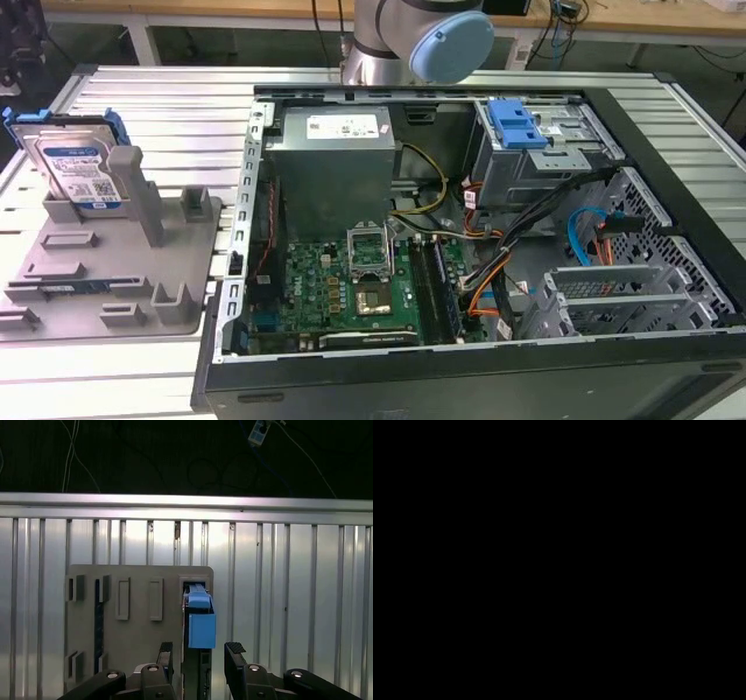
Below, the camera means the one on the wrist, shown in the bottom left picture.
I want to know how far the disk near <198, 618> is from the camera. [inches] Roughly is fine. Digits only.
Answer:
7
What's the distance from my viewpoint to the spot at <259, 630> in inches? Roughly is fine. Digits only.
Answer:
13
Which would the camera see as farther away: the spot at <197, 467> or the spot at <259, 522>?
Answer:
spot at <197, 467>
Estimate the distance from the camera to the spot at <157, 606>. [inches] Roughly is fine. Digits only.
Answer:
13
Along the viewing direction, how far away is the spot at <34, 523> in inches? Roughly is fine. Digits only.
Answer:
13
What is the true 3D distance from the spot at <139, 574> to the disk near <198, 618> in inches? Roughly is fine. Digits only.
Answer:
7
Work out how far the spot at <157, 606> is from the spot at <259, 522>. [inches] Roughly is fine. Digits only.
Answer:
7
